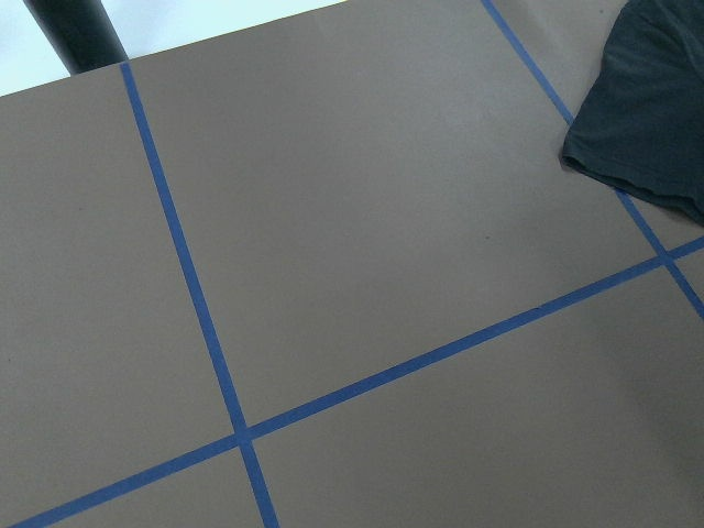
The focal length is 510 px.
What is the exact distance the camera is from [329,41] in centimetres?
55.2

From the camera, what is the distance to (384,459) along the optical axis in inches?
15.55

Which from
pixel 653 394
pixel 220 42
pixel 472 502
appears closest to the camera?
pixel 472 502

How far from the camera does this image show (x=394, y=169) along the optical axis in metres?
0.494

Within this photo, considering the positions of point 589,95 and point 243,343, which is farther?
point 589,95

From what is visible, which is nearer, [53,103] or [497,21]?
[53,103]

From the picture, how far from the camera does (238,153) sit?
1.623 feet

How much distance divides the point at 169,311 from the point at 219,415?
9.8cm

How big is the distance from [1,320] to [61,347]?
58 millimetres

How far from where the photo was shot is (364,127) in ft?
1.678

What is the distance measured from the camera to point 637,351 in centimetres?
43.3

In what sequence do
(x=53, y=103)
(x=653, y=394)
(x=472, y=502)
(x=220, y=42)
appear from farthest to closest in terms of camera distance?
(x=220, y=42)
(x=53, y=103)
(x=653, y=394)
(x=472, y=502)

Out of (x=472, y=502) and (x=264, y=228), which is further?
(x=264, y=228)

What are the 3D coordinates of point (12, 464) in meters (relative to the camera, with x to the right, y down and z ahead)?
(-0.257, 0.150, 0.385)

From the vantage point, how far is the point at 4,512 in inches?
14.65

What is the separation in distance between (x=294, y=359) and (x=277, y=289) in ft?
0.206

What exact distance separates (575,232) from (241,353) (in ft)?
1.052

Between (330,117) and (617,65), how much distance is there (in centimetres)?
31.7

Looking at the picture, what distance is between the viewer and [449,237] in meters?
0.468

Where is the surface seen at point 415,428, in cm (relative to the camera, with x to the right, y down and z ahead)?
(4.9, 12.8, 40.4)

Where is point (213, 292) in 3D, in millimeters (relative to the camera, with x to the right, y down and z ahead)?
(-120, 22, 442)

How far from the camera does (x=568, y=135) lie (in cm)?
50.9

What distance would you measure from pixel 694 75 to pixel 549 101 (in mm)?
167
